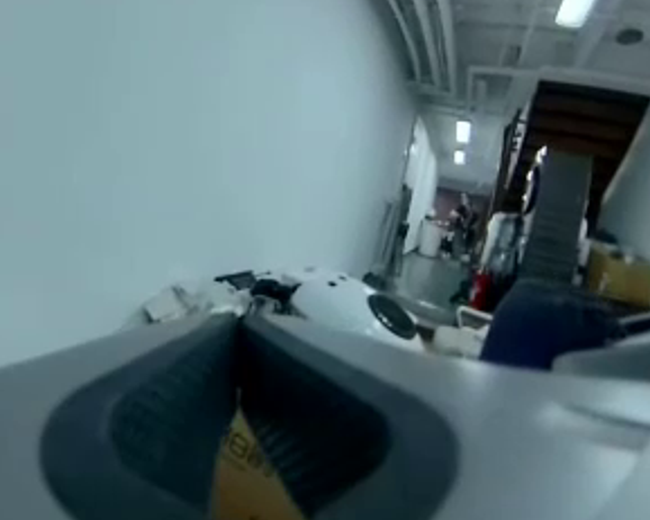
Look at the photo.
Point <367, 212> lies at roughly 2.87 metres from the camera.
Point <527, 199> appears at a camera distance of 3.26 metres.
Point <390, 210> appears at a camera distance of 3.63 metres.
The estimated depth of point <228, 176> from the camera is 1.13 metres.
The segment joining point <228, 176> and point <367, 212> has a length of 1.87 metres.
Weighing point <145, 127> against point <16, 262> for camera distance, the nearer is point <16, 262>.
